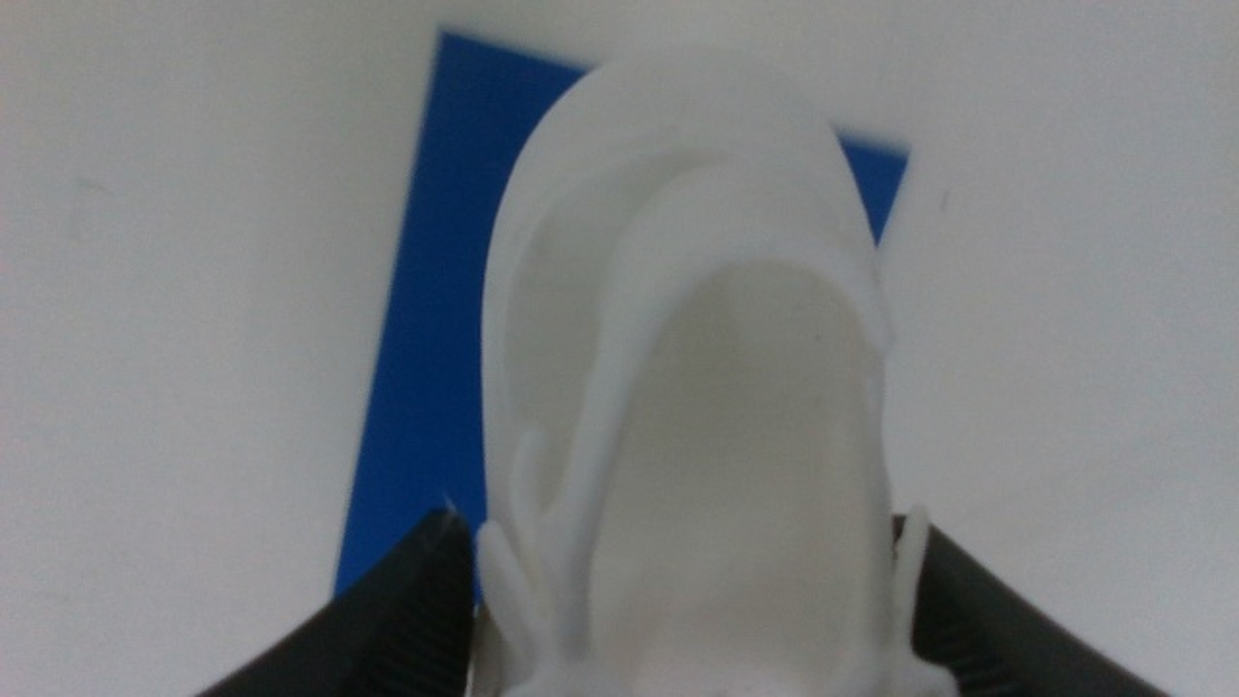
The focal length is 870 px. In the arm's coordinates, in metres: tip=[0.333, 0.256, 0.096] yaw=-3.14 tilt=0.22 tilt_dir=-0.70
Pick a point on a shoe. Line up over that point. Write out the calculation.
Shoe: at (672, 241)
Spot straight below the gripper: (704, 425)
Gap right in the image: about -0.006 m
Gap up in the image: about 0.041 m
Image right, in the arm's axes = (cos(yaw), sin(yaw)) = (cos(-3.14), sin(-3.14)) = (-1.000, -0.002)
Image up, in the arm's axes = (-sin(yaw), cos(yaw)) = (0.002, -1.000)
Move = gap right * image right + gap up * image up = -0.006 * (-1.000, -0.002) + 0.041 * (0.002, -1.000) = (0.006, -0.041) m
Goal = tip + move = (0.333, 0.256) + (0.006, -0.041) = (0.339, 0.215) m
Distance to move = sqrt(0.006^2 + (-0.041)^2) = 0.041 m
Lined up before moving (within 0.02 m)? 0.041 >= 0.02, so no
